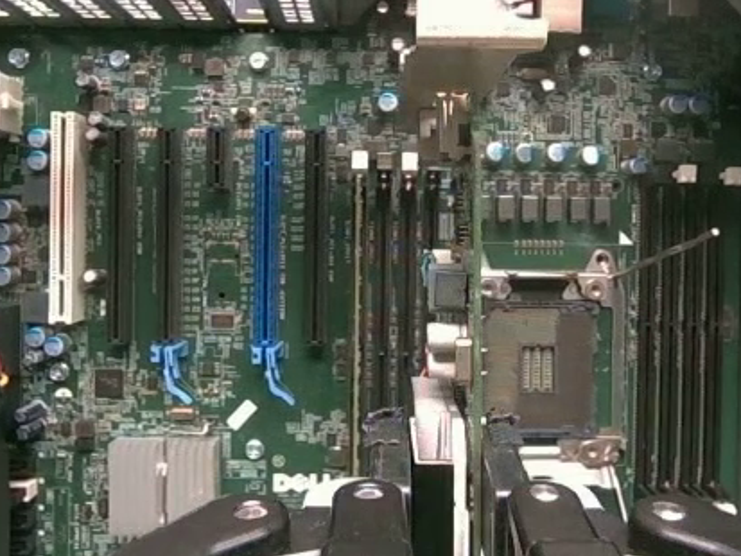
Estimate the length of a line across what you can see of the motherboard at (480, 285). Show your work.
Physical span ≈ 30.8 cm
Edge pixels: (22, 308), (737, 273)
Span in pixels = sqrt((737 - 22)^2 + (308 - 273)^2) = 716 px
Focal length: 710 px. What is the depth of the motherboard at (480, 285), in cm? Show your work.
Depth = focal length * physical span / span in pixels = 710 * 30.8 / 716 = 30.5 cm
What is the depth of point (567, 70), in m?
0.307
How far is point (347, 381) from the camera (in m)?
0.301
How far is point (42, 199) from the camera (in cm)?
29.1
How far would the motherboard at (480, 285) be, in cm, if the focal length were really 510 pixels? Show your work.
Depth = focal length * physical span / span in pixels = 510 * 30.8 / 716 = 21.9 cm
